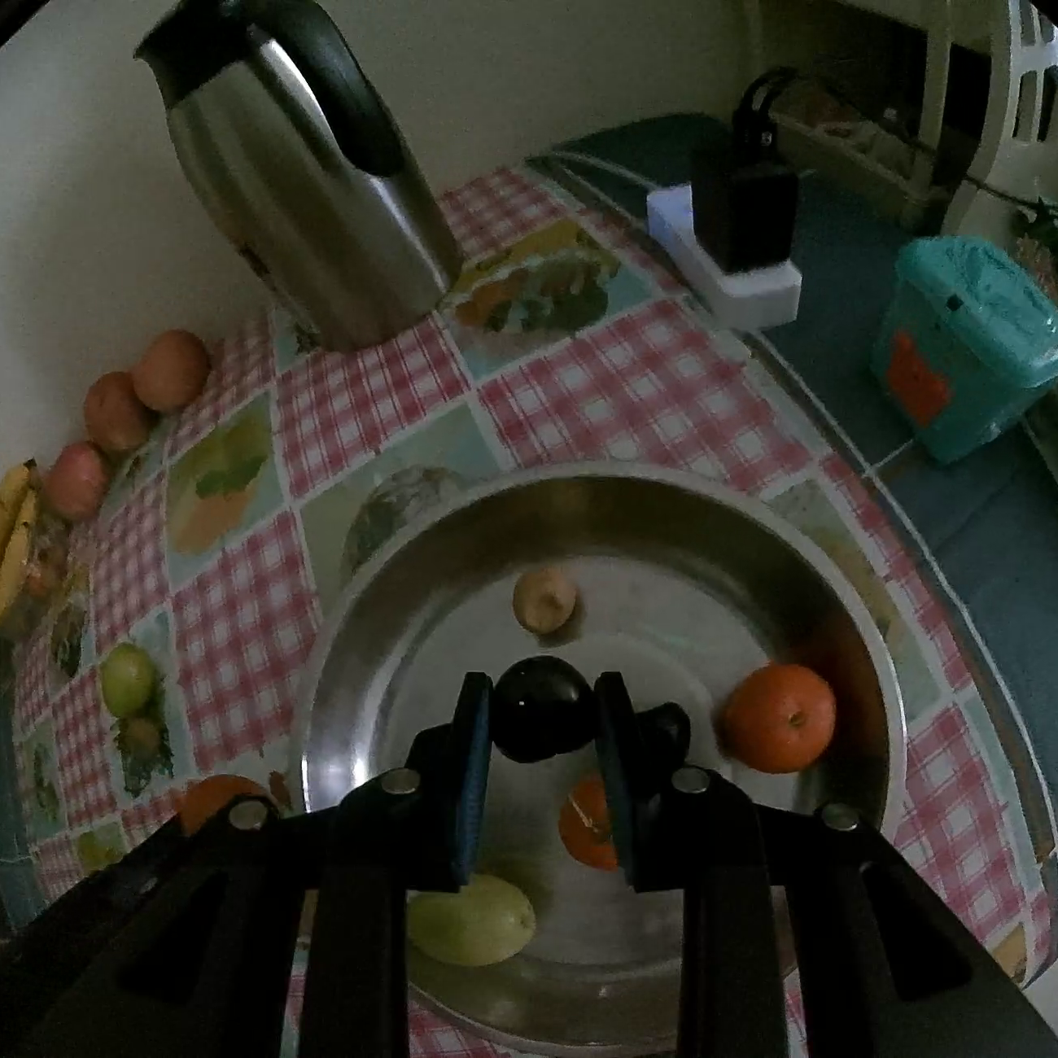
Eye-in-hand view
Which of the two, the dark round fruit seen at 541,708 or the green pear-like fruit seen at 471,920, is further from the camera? the green pear-like fruit
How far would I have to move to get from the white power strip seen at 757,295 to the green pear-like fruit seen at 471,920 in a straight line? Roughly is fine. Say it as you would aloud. thirty centimetres
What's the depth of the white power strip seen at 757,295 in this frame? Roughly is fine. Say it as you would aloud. twenty-one centimetres
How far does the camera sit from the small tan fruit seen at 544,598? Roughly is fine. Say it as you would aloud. nineteen centimetres
